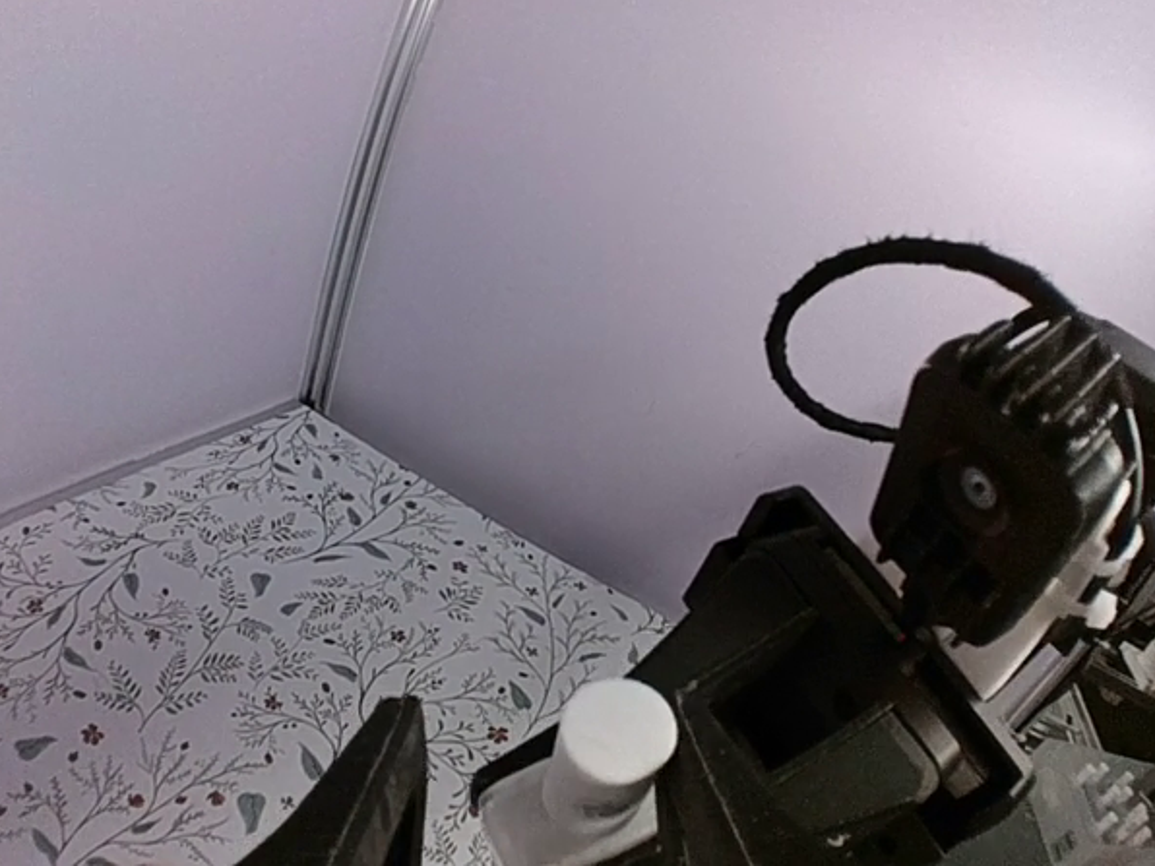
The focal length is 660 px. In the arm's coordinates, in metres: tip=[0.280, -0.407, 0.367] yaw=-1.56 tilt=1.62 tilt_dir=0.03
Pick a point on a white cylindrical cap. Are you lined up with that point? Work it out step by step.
White cylindrical cap: pixel (619, 729)
Going straight down, the gripper lands at: (507, 780)
Gap right in the image: about 0.005 m
Gap up in the image: about -0.012 m (measured parallel to the ground, though from here the point appears above the landing spot)
Image right, in the arm's axes = (cos(yaw), sin(yaw)) = (cos(-1.56), sin(-1.56)) = (0.011, -1.000)
Image up, in the arm's axes = (-sin(yaw), cos(yaw)) = (1.000, 0.011)
Move = gap right * image right + gap up * image up = 0.005 * (0.011, -1.000) + (-0.012) * (1.000, 0.011) = (-0.012, -0.005) m
Target = tip + move = (0.280, -0.407) + (-0.012, -0.005) = (0.268, -0.412) m
Distance to move = sqrt((-0.012)^2 + (-0.005)^2) = 0.013 m
Lined up (within 0.02 m)? 0.013 < 0.02, so yes
